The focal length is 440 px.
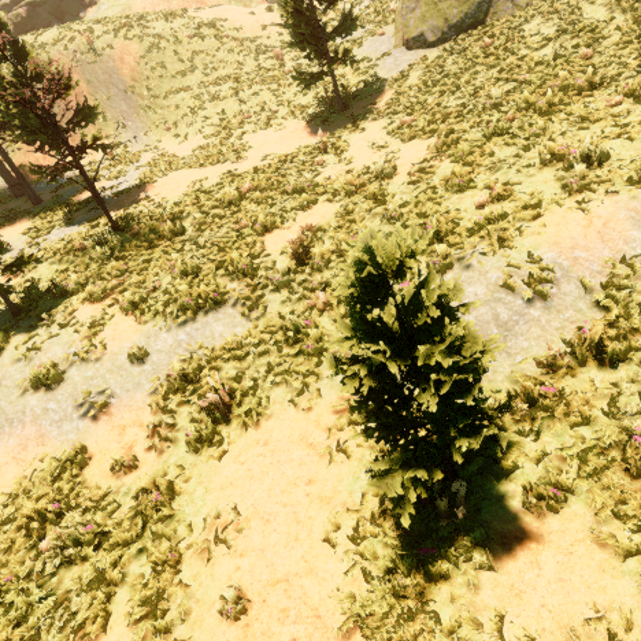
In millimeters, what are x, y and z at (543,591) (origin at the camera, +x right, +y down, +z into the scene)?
(2251, 2721, 4331)

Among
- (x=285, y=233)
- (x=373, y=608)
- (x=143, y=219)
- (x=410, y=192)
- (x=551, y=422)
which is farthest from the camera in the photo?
(x=143, y=219)

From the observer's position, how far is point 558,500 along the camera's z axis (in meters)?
4.86

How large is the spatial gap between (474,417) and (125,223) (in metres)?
13.2

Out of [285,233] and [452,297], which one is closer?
[452,297]

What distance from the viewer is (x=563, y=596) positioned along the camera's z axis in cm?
422

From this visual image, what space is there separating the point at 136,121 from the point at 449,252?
22.7m

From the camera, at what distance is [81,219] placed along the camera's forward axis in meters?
16.1

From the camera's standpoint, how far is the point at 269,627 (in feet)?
17.0

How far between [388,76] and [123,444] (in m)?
16.9

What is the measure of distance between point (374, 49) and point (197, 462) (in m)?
19.6

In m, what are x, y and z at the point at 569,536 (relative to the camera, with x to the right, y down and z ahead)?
(2.68, 2.32, 4.60)

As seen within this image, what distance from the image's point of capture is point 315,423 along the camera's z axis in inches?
290

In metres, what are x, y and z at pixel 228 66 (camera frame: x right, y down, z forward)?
(-4.94, -13.80, 23.87)

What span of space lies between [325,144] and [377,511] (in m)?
12.7

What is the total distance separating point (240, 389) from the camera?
8.45 meters

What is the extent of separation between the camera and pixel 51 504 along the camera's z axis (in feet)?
25.2

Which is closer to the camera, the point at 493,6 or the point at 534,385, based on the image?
the point at 534,385

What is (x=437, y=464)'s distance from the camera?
5.46 m

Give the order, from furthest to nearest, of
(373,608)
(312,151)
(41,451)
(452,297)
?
1. (312,151)
2. (41,451)
3. (373,608)
4. (452,297)

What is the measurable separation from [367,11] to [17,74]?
17.0 metres

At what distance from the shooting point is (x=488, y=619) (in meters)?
4.35

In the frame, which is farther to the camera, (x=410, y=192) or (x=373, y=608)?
(x=410, y=192)
